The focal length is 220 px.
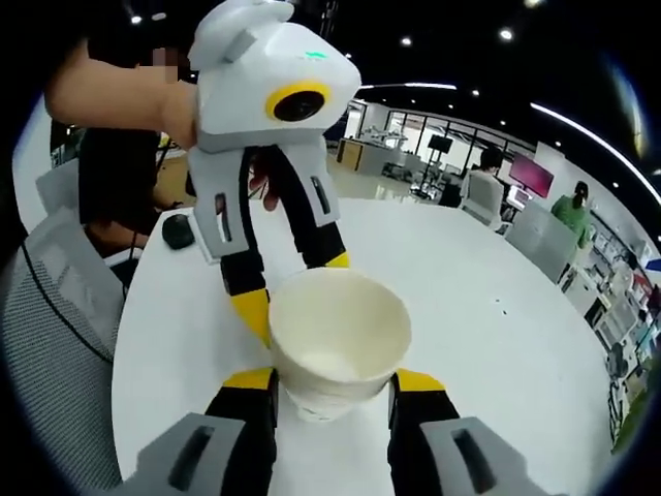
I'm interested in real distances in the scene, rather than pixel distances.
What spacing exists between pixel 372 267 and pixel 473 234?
0.560 meters

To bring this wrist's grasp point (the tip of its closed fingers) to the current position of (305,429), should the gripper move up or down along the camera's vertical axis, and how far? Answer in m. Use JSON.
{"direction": "down", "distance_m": 0.083}

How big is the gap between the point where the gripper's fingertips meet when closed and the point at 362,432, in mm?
95

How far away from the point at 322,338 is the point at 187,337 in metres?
0.166

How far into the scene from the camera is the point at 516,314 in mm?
327

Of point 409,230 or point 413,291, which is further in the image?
point 409,230

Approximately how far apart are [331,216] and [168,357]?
210mm

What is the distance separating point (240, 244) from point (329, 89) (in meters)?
0.090

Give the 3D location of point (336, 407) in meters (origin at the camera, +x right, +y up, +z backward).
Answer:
(0.002, -0.070, -0.091)

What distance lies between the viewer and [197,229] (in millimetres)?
98

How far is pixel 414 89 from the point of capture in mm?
3629

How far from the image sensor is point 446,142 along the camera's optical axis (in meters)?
3.321

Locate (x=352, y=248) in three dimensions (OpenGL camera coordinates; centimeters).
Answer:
(3.8, 3.2, -39.8)

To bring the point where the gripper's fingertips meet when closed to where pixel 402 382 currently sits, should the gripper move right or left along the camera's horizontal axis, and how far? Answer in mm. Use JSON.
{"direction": "right", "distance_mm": 21}

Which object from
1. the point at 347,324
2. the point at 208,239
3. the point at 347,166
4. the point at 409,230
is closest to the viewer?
the point at 208,239

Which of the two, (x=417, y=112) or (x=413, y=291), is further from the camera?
(x=417, y=112)

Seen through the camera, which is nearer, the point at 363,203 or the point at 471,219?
the point at 363,203

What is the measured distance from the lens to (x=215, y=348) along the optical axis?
0.189m

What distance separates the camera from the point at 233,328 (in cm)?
21.5

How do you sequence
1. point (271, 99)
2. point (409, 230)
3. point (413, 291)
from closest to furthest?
point (271, 99)
point (413, 291)
point (409, 230)

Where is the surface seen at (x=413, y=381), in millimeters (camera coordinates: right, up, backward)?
(38, -54, -86)

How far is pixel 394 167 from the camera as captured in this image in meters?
4.543

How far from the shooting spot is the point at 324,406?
0.091 metres

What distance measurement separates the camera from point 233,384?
7.8 cm

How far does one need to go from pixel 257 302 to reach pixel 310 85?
4.36 inches

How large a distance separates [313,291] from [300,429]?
0.126 metres

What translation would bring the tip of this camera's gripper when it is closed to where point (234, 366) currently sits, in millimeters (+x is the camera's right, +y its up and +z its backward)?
(-105, -42, -52)
